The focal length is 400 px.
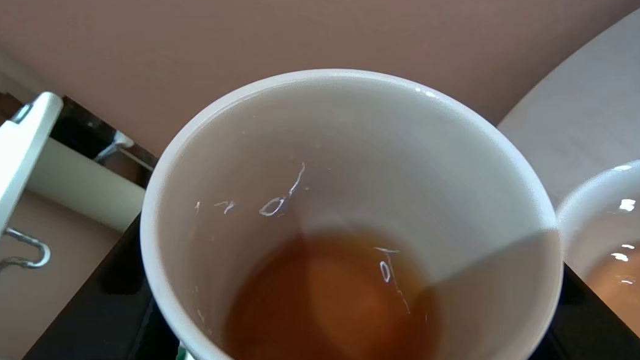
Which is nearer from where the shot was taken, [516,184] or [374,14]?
[516,184]

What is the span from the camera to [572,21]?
354 mm

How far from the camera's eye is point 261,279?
142 millimetres

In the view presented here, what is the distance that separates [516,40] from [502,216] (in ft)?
1.036

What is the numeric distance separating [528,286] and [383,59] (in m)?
0.304

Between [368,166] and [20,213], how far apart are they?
76.86 inches

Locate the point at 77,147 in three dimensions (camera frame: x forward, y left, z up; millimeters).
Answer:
(1890, 1202, 162)

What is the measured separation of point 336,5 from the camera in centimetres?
32.1

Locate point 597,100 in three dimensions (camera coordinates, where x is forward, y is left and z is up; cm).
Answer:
(32.1, -21.1, 6.0)

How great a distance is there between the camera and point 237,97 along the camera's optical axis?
0.332 ft

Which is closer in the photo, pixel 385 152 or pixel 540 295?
pixel 540 295

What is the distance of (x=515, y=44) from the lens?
36.5 cm

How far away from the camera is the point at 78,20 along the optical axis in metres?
0.312

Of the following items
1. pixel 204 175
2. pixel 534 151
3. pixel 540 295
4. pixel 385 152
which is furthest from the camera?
pixel 534 151

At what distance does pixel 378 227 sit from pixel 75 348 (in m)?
0.101

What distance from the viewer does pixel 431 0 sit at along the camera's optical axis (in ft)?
1.073

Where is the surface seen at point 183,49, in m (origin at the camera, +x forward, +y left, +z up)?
(0.333, 0.116, 0.110)

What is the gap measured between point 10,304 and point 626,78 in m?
1.818

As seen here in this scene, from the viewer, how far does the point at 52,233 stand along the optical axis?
66.48 inches

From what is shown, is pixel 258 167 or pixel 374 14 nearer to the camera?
pixel 258 167

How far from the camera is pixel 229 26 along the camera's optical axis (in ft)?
1.060

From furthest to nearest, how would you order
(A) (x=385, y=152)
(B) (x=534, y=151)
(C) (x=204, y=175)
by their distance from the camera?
(B) (x=534, y=151), (A) (x=385, y=152), (C) (x=204, y=175)

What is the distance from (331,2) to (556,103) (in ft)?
0.656
